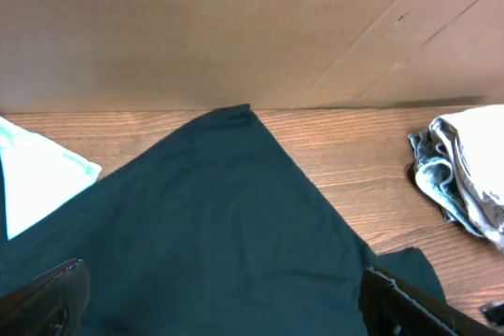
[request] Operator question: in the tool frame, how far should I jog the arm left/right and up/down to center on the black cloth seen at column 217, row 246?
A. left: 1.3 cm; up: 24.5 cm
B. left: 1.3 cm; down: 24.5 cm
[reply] B.
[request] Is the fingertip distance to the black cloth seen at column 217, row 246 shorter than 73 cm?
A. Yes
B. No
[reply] A.
